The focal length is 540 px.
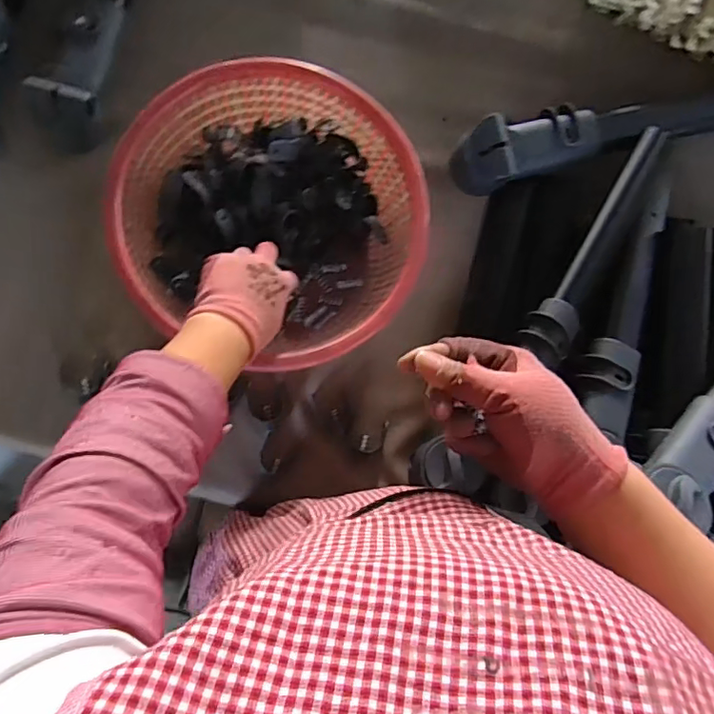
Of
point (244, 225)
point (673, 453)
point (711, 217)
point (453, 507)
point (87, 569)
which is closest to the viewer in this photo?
point (87, 569)

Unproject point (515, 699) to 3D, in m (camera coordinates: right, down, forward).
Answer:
(0.055, 0.121, 0.188)

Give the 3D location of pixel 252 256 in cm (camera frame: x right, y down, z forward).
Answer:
(-10.0, -9.4, 51.3)

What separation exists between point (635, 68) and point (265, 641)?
2.554ft

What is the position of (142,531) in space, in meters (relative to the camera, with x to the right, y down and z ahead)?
(-0.126, 0.103, 0.307)

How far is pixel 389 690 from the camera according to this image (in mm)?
190

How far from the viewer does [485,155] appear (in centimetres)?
57.5

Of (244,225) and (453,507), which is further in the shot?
(244,225)

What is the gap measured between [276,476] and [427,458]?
0.551 feet

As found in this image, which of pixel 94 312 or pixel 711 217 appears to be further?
pixel 711 217

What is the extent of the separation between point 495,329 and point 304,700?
0.471 meters

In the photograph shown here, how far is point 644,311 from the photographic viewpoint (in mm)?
604

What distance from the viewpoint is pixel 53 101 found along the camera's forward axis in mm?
544

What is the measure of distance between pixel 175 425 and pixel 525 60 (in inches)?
24.31

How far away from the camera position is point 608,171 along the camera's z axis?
620mm

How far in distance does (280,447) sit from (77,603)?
0.345 metres

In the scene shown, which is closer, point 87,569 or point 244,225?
point 87,569

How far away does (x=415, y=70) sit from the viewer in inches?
25.92

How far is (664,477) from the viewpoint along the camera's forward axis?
466 millimetres

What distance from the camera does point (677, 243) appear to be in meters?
0.623

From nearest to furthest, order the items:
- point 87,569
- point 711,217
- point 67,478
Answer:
point 87,569
point 67,478
point 711,217

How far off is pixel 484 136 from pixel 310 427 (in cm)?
35.6

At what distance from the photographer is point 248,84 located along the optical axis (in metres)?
0.556
